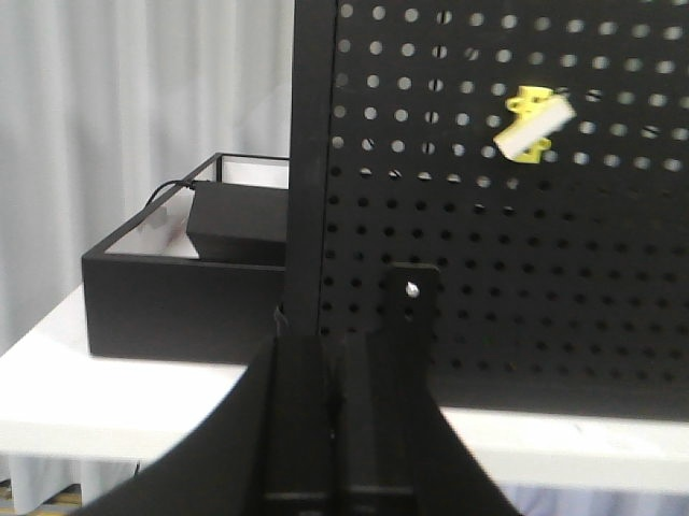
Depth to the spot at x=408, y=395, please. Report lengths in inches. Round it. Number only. 3
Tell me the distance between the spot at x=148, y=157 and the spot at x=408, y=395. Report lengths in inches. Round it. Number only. 38
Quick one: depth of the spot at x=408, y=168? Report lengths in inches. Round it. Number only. 11
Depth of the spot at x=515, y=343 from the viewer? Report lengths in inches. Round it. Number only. 12
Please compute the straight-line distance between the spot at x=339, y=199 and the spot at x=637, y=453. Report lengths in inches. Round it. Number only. 9
